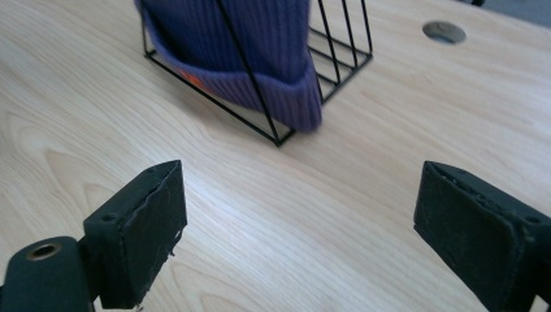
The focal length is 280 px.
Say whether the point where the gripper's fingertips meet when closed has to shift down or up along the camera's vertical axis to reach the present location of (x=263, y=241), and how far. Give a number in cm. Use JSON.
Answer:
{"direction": "down", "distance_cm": 5.2}

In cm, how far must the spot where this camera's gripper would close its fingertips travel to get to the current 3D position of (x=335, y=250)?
10.1

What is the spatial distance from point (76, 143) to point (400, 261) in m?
0.272

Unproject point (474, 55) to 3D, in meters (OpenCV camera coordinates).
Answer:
(0.222, -0.112, 0.311)

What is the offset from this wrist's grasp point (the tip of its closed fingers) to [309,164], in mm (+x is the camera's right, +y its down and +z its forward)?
(19, 1, 116)

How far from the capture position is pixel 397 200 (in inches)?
8.27

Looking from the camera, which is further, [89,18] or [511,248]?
[89,18]

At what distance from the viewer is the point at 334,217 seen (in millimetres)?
203

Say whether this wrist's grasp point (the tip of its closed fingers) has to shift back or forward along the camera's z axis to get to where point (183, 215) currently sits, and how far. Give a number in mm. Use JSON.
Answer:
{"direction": "back", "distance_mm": 18}

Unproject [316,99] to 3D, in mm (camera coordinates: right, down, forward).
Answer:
(31, -42, 213)

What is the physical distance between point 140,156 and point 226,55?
110 millimetres

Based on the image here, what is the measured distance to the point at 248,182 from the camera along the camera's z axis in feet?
0.718

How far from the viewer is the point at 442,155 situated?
0.234 metres

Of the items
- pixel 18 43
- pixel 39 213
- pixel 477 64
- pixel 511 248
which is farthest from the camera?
pixel 18 43

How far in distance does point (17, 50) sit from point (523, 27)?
0.593m

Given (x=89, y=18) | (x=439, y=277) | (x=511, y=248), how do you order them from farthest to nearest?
(x=89, y=18) > (x=439, y=277) > (x=511, y=248)

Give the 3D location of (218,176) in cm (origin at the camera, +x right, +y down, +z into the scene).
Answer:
(-4.4, 1.6, 22.2)

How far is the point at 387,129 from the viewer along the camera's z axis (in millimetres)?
249

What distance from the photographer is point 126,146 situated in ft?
0.785

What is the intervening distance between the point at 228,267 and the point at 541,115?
12.09 inches

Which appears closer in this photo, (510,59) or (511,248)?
(511,248)

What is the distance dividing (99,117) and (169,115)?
6.4 centimetres

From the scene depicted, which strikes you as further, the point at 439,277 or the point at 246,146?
the point at 246,146

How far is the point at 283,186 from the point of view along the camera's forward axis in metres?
0.217

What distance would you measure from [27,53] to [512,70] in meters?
0.527

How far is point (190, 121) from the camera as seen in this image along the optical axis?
255mm

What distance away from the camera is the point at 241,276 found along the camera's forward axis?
0.180 m
